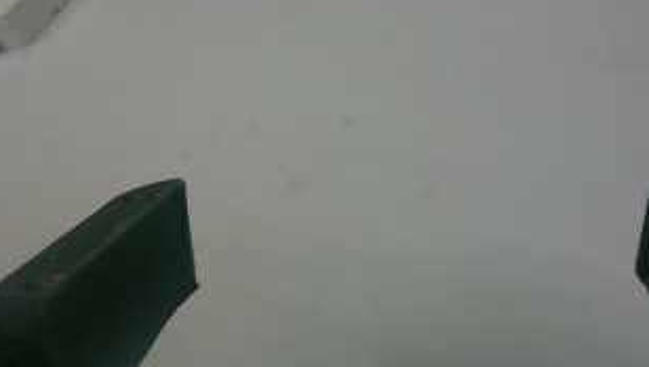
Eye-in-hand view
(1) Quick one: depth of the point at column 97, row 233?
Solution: 7 cm
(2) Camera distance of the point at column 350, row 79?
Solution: 25 cm
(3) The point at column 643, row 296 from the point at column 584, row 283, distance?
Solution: 2 cm
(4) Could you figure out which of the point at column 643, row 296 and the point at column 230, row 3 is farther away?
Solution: The point at column 230, row 3
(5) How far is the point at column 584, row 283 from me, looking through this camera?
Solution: 15 cm
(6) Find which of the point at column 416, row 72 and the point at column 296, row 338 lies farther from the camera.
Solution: The point at column 416, row 72
